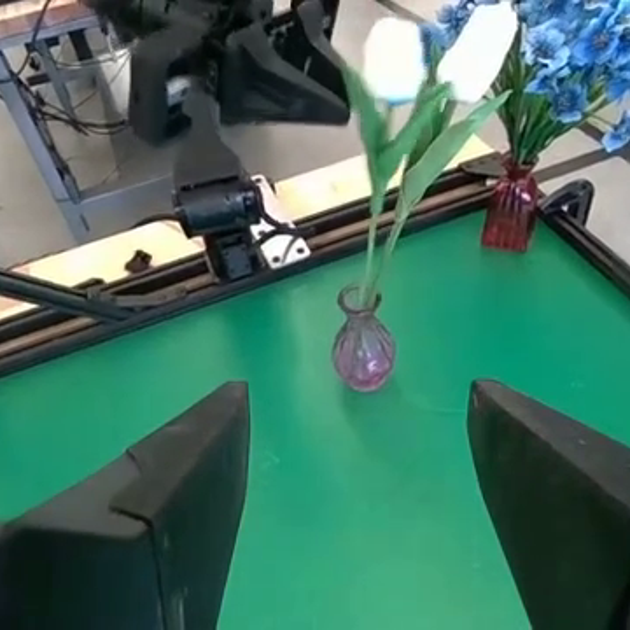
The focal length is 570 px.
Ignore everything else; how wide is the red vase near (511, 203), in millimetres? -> about 53 mm
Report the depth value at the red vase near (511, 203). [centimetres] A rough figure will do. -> about 62 cm
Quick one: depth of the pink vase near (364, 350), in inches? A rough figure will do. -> about 20 in
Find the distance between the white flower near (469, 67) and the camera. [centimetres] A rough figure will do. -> about 35 cm
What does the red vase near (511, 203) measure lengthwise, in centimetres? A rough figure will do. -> about 10 cm
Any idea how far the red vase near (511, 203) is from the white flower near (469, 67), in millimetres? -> about 302 mm
